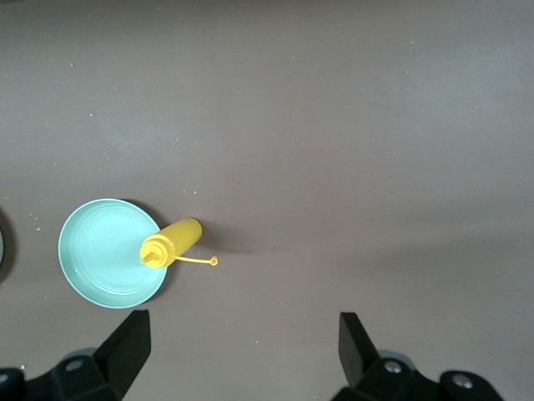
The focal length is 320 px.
**Is the mustard bottle at column 169, row 243 to your left, gripper-wise? (Y/N)**
Y.

**Approach-axis distance from fingertips to the mustard bottle at column 169, row 243, please. Tell me briefly.**
About 0.269 meters along the axis.

